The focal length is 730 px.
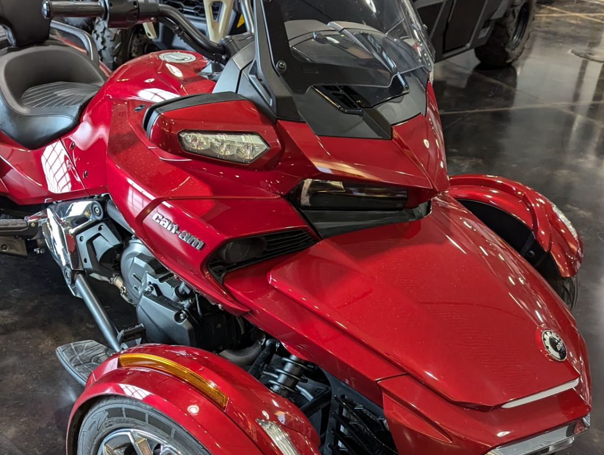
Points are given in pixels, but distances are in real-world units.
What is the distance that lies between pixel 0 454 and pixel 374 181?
4.37 ft

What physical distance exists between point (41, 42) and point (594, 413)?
2.40 meters

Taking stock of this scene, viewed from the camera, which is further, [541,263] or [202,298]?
[541,263]

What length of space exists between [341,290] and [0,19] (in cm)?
173

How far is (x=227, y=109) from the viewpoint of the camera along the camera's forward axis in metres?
1.64

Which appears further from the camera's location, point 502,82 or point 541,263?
point 502,82

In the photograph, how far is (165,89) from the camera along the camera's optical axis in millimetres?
1967

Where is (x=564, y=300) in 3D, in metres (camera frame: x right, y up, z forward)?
(0.83, -0.23, 2.40)

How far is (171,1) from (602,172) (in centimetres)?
289

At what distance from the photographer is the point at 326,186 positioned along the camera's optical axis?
1688 mm

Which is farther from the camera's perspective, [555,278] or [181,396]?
[555,278]

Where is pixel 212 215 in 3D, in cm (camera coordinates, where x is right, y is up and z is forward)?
(-20, 3, 162)

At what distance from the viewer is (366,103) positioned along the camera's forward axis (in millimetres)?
1795

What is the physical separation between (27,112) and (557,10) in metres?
8.58

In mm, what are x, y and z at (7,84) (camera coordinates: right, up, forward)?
(-1036, 504, 2497)

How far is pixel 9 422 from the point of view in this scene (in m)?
2.13

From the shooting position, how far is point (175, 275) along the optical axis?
1.87 meters

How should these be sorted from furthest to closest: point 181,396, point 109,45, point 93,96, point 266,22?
point 109,45 → point 93,96 → point 266,22 → point 181,396

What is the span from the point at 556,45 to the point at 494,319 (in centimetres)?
677

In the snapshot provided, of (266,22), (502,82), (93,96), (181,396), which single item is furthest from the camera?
(502,82)

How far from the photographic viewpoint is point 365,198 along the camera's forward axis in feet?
5.75

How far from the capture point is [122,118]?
194 centimetres

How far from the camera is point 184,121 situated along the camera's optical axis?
5.24 feet
